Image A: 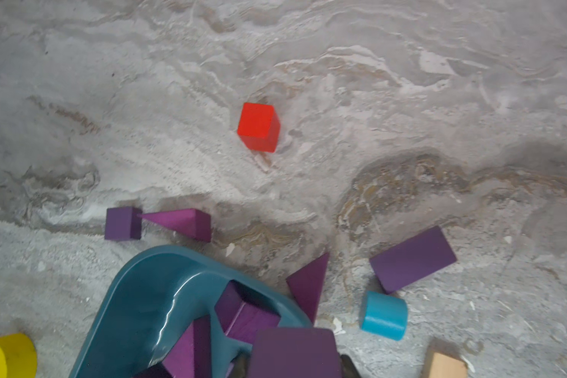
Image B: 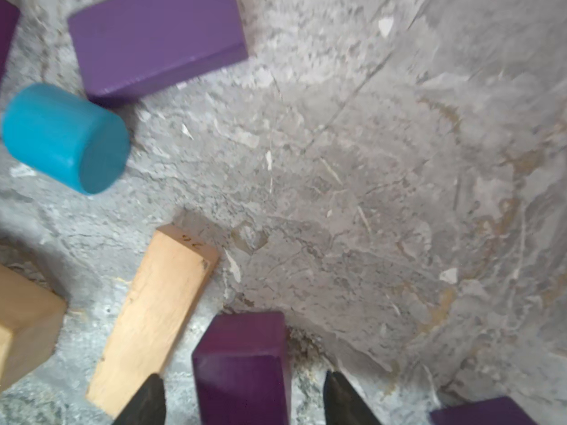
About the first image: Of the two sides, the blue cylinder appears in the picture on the right.
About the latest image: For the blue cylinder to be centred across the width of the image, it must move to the right.
